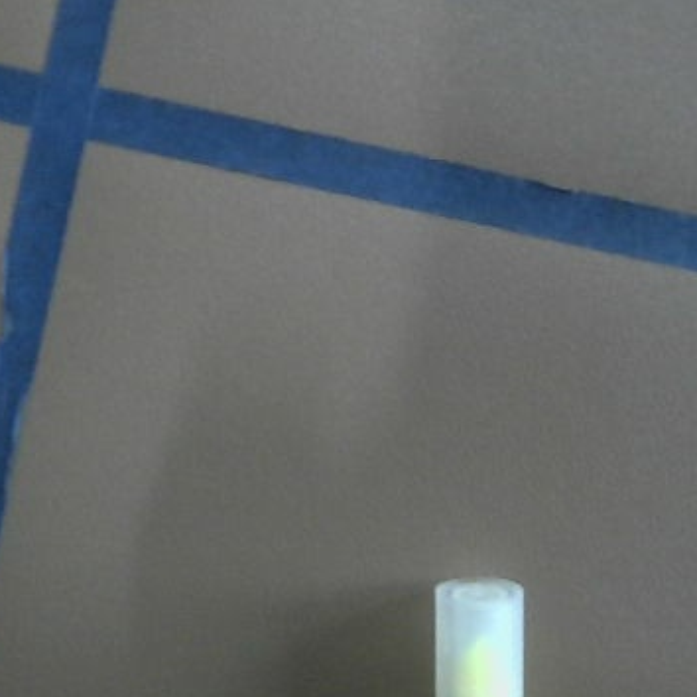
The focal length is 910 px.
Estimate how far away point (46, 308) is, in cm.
16.7
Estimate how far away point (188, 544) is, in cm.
16.8
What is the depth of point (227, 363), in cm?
16.8
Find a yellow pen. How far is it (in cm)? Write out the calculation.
Position in the image: (481, 682)
Edge pixels: (436, 689), (522, 689)
Span in pixels = 522 − 436 = 86 px
Actual span ≈ 1.6 cm
Distance from the camera = focal length × actual span ÷ span in pixels = 910 × 1.6 ÷ 86 = 16.9 cm
